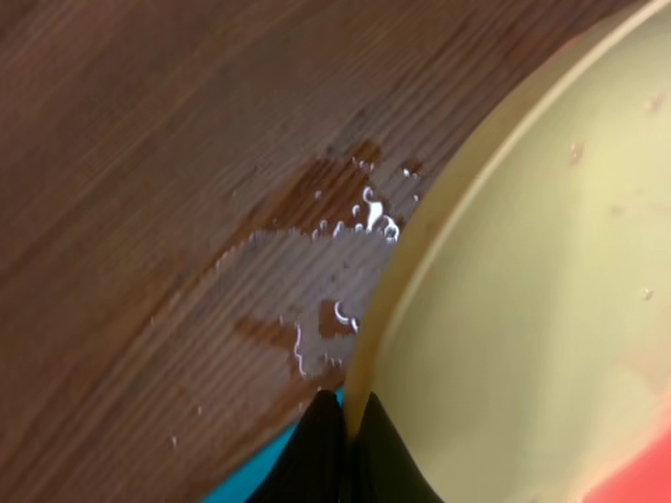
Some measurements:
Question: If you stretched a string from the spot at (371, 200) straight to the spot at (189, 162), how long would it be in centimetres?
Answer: Estimated: 13.6 centimetres.

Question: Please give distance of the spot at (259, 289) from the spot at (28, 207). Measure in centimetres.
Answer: I'd say 19.2 centimetres.

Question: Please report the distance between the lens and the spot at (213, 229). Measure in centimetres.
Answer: It's roughly 32.4 centimetres from the lens.

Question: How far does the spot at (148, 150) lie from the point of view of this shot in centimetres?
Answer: 34.0 centimetres or so.

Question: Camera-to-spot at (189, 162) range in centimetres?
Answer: Depth: 33.4 centimetres.

